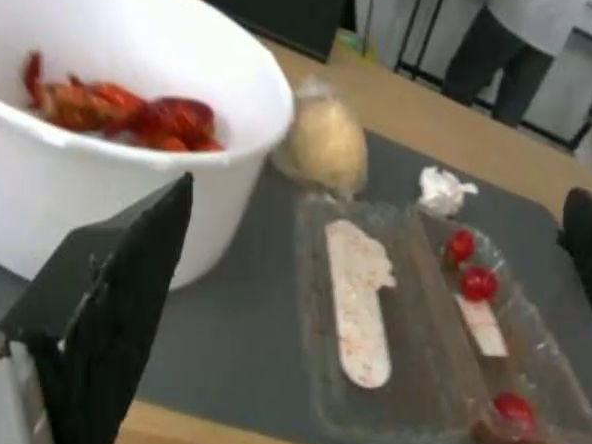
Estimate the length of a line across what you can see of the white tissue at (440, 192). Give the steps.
Real size: about 5.1 cm
Edges: (419, 181), (462, 204)
Size in pixels = sqrt((462 - 419)^2 + (204 - 181)^2) = 49 px
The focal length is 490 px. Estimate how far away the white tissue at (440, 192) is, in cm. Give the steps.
Depth = focal length * real size / size in pixels = 490 * 5.1 / 49 = 51.0 cm
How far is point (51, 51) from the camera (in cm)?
37.3
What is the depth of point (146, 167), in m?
0.23
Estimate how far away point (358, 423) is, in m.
0.29
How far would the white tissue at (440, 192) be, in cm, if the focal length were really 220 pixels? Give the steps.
Depth = focal length * real size / size in pixels = 220 * 5.1 / 49 = 22.9 cm
